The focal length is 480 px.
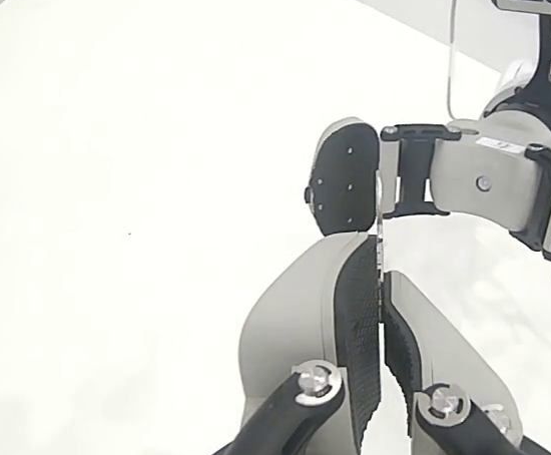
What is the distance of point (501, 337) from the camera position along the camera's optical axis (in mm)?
390

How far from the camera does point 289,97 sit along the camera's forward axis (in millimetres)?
501

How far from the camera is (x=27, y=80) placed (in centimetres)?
45.3

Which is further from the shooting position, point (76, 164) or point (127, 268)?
point (76, 164)

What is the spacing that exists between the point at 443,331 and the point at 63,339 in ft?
0.964

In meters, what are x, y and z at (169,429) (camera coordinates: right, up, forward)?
(-0.068, -0.129, 0.315)

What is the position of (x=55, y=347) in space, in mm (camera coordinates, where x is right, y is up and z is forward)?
(-139, -77, 336)

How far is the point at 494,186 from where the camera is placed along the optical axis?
228 mm

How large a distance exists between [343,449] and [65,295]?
30.7cm

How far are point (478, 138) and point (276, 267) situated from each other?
20.2cm

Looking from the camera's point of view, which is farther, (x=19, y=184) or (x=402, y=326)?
(x=19, y=184)

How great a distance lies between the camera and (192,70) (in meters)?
0.495

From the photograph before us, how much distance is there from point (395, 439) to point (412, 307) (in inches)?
10.04

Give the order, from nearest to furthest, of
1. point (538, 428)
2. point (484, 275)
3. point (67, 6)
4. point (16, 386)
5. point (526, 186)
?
point (526, 186) < point (16, 386) < point (538, 428) < point (484, 275) < point (67, 6)

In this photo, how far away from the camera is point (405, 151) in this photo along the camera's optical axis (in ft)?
0.791

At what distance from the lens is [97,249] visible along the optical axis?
378 mm

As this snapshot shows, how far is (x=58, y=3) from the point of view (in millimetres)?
510

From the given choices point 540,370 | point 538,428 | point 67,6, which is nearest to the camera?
point 538,428

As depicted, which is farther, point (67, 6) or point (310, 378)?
point (67, 6)

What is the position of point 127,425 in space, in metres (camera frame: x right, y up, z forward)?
(-0.092, -0.123, 0.314)

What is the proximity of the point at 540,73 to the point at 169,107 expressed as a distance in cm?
31.6

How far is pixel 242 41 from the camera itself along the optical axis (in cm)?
53.2

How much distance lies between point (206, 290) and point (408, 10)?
1858 millimetres
